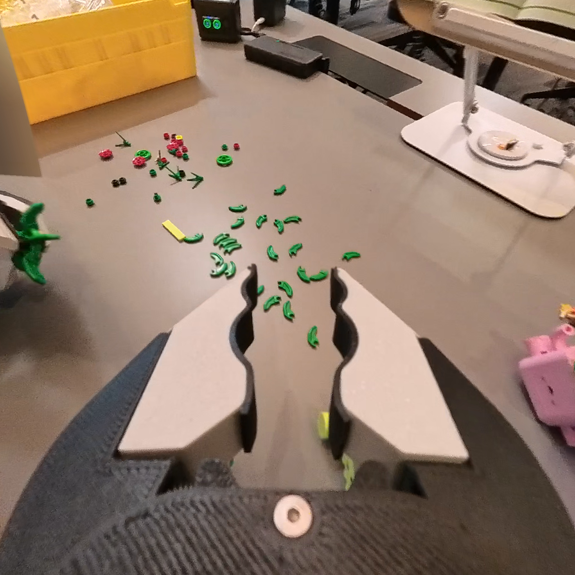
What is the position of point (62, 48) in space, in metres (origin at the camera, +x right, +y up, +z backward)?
(-0.271, 0.290, -0.402)

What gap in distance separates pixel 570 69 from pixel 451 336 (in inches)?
9.81

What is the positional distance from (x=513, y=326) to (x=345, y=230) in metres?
0.176

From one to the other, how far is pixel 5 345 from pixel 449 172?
0.485 m

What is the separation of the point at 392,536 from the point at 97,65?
0.578 metres

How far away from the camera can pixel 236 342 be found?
0.308ft

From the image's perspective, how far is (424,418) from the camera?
0.068 meters

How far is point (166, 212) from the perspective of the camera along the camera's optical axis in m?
0.344

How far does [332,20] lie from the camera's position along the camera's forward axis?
2.257m

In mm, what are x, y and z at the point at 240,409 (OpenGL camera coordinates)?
(-10, -28, -70)

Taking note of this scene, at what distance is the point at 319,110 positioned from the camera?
0.475 metres

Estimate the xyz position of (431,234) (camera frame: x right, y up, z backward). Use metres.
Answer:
(0.153, 0.055, -0.330)

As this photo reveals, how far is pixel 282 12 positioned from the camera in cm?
67.5

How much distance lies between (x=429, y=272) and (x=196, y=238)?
0.757ft

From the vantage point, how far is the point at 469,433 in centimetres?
6.4

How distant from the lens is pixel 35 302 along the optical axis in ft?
0.909

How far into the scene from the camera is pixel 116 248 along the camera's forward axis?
0.314m

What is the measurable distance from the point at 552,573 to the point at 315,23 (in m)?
0.879
